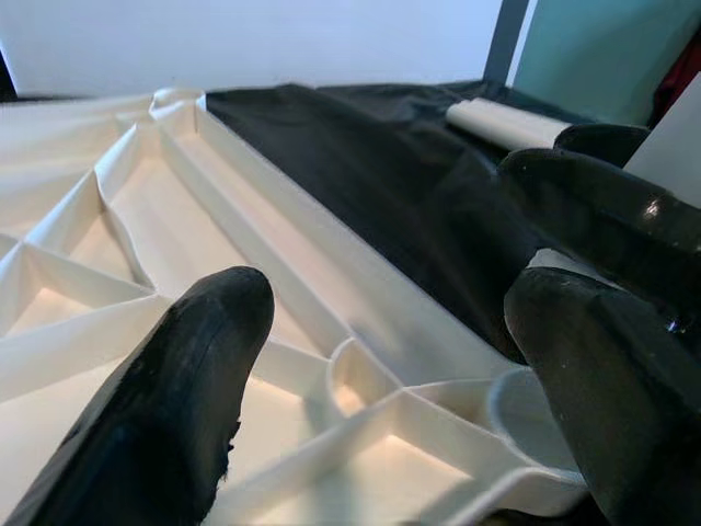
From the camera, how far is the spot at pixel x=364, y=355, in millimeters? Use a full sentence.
The distance from the camera to the spot at pixel x=364, y=355 is 210 mm.
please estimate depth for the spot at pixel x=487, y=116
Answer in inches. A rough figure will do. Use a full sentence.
Seen from the camera, the spot at pixel x=487, y=116 lies at a depth of 19 in.
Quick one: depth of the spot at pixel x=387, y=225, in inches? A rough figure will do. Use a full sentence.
Relative to the camera, the spot at pixel x=387, y=225 sits at a depth of 13 in.
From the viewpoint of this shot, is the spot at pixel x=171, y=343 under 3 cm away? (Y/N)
N.
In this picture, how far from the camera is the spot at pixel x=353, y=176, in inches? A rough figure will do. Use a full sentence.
The spot at pixel x=353, y=176 is at a depth of 16 in.
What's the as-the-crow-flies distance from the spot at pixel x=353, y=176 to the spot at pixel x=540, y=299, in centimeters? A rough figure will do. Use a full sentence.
A string stretched from the spot at pixel x=353, y=176 to the spot at pixel x=540, y=299 would measure 33 cm.
